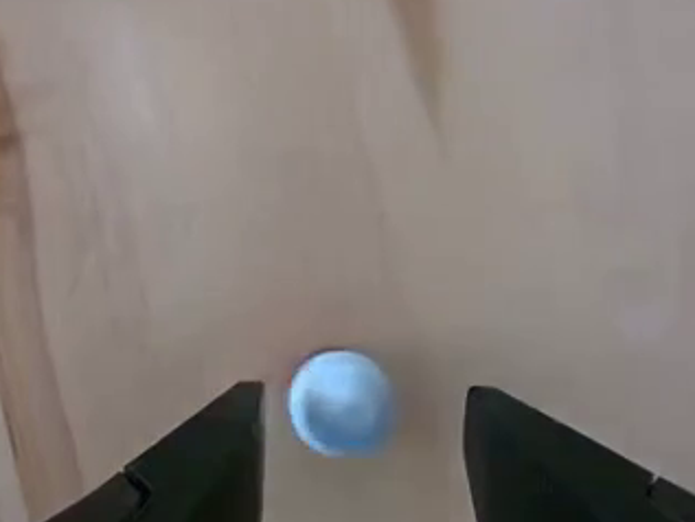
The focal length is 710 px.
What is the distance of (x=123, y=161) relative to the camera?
15.7 centimetres

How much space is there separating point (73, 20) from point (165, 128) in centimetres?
3.2

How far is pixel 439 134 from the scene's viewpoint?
16.8cm

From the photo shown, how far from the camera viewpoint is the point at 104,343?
15.1 cm

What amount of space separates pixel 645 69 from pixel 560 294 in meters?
0.060

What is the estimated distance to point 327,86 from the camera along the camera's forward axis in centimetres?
16.6

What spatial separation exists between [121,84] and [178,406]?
0.073 meters

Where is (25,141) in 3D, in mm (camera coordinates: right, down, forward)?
(-71, -26, 154)

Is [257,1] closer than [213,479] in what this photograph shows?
No

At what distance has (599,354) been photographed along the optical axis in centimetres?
16.6

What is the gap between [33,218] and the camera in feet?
0.500

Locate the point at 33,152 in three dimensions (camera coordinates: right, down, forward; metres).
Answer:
(-0.069, -0.024, 0.154)

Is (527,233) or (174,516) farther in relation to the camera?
(527,233)

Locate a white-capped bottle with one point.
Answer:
(340,402)

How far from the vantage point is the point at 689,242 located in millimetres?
173

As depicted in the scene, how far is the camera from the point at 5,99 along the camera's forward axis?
15.5cm

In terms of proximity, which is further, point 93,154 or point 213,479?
point 93,154

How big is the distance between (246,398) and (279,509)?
2.50 inches
